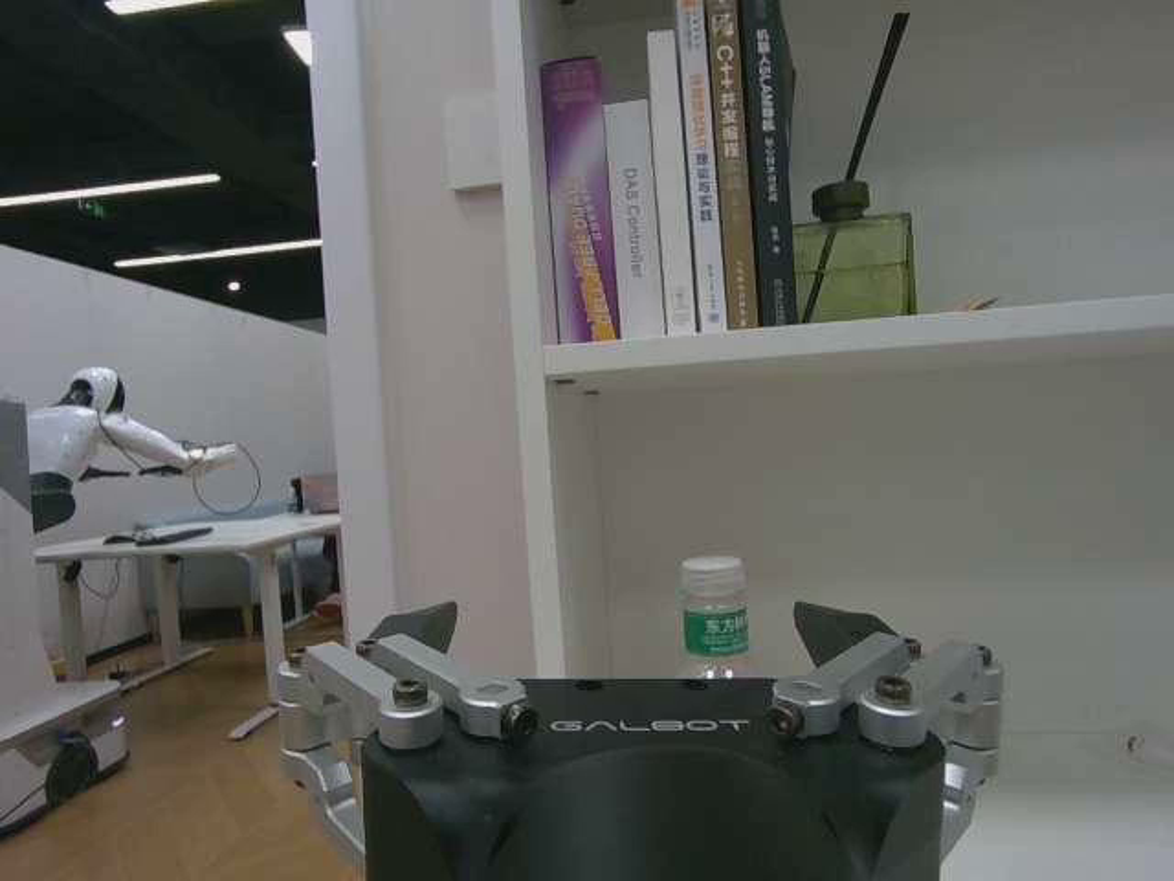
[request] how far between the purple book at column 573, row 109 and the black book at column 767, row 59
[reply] approx 13.2 cm
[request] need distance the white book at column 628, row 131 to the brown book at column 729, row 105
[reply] The distance is about 6.8 cm.
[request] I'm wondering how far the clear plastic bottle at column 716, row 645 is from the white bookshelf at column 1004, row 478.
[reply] Straight line: 35.3 cm.
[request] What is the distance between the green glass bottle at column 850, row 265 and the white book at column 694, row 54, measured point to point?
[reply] I'd say 18.3 cm.
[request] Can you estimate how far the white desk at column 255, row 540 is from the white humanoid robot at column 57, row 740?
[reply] About 90.7 cm.
